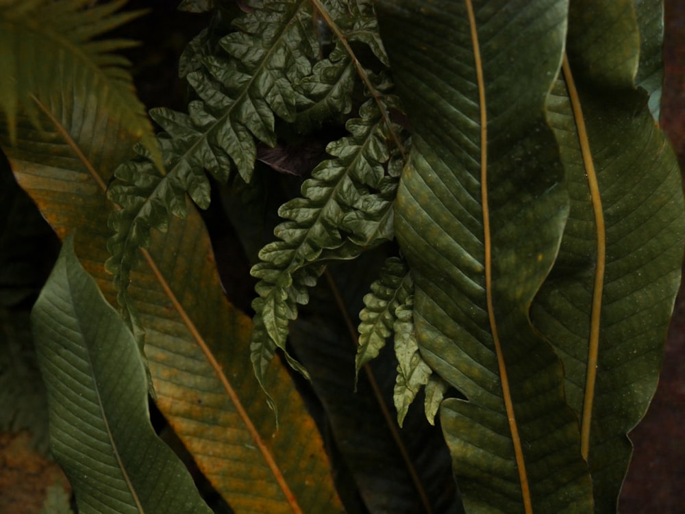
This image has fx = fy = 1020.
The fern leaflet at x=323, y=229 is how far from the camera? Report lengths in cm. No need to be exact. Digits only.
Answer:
44
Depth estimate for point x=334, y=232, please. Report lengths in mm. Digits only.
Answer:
443
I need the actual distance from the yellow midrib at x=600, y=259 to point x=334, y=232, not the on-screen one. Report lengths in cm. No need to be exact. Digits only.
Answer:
12
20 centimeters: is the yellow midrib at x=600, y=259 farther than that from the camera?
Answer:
Yes.
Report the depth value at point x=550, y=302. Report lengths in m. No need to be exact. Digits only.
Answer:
0.45
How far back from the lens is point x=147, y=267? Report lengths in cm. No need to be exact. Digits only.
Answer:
49
